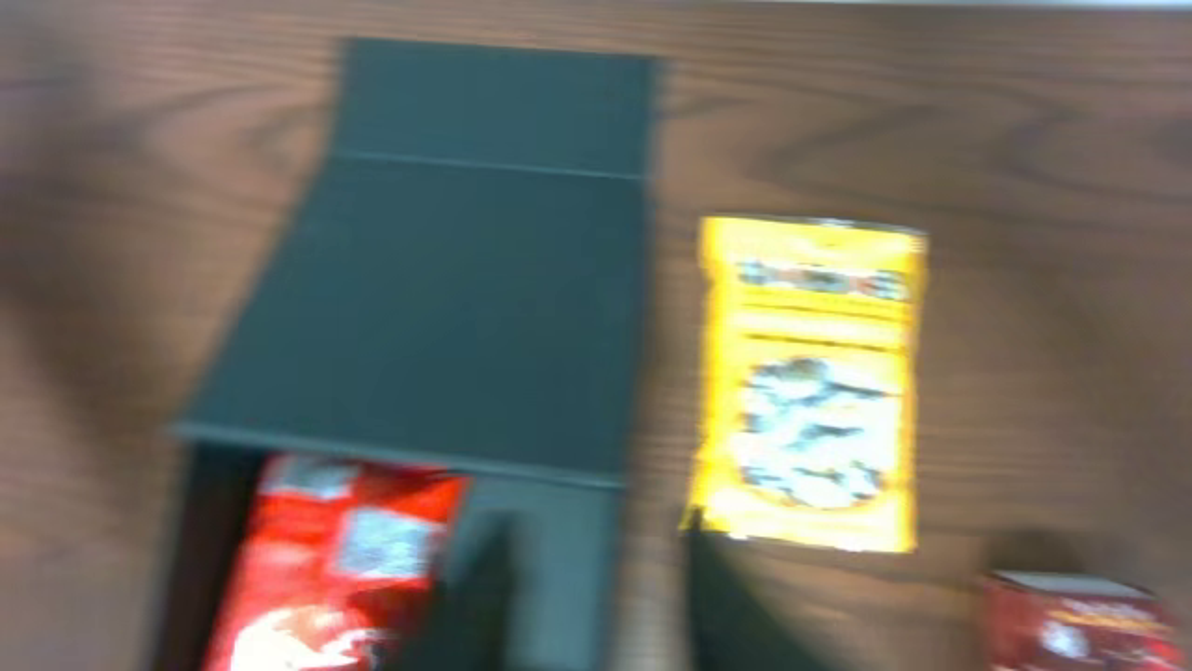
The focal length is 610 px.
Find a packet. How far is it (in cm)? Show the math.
Pixel: (805, 459)
Edge pixels: (800, 541), (816, 221)
Size in the image = √((816 - 800)² + (541 - 221)²) = 320 px
Physical size ≈ 17.8 cm
Depth = focal length · physical size / size in the image = 610 · 17.8 / 320 = 33.9 cm
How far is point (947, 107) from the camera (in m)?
0.350
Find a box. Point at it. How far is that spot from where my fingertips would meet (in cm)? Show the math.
Where the fingertips would meet: pixel (589, 555), depth ≈ 9.5 cm
Box: pixel (433, 345), depth ≈ 30.3 cm
Forward = object depth - fingertip depth = 30.3 - 9.5 = 20.8 cm
Right of the fingertips ≈ -7.9 cm
Down from the fingertips ≈ -2.8 cm
Straight-line distance = √(forward² + right² + down²) = √(20.8² + (-7.9)² + (-2.8)²) = 22.4 cm
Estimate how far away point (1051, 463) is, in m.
0.322
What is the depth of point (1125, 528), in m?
0.316
